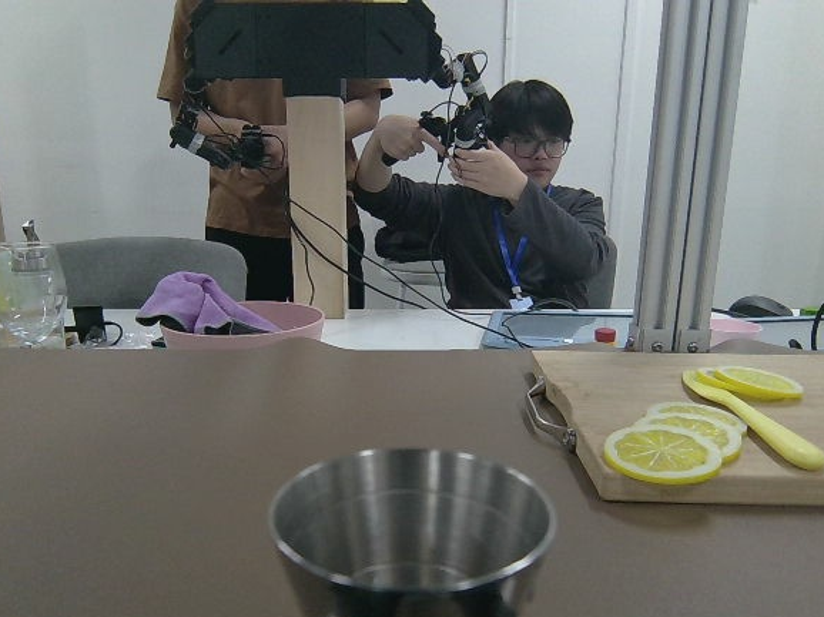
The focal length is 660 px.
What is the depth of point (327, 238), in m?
1.21
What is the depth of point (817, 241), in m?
2.48
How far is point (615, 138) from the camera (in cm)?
238.8
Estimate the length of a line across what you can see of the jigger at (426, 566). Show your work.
True size ≈ 3.9 cm
Endpoints: (284, 566), (538, 566)
Size in pixels = 538 − 284 = 254 px
